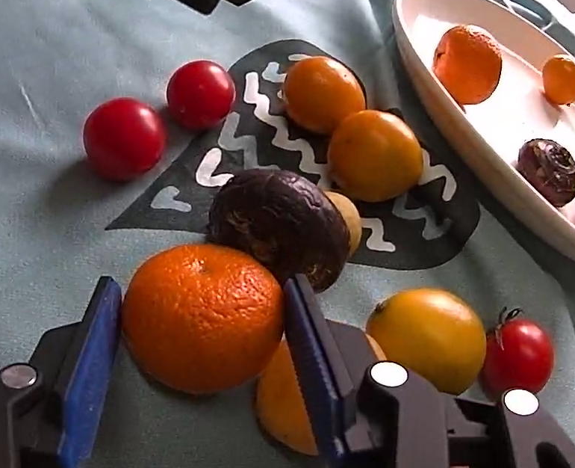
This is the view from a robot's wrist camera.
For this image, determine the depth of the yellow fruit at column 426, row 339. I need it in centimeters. 13.2 centimeters, roughly.
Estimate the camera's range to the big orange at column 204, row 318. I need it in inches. 4.3 inches.
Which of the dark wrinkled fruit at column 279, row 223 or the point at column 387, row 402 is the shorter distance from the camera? I'd say the point at column 387, row 402.
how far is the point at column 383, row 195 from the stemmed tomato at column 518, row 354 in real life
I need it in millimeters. That's roughly 85 millimeters.
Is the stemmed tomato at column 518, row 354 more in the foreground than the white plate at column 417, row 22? Yes
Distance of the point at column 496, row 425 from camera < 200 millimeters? Yes
